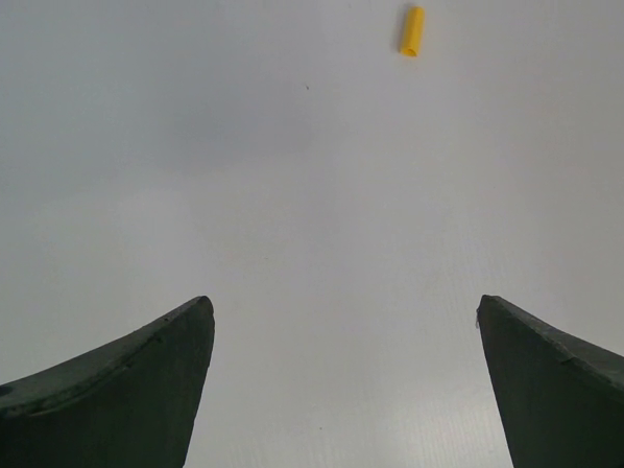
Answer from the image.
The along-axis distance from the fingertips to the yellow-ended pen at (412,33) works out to 23 centimeters.
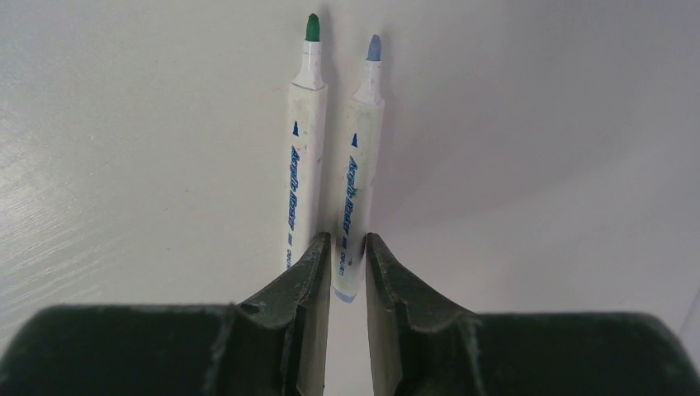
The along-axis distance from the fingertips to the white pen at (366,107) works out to 2 centimeters.
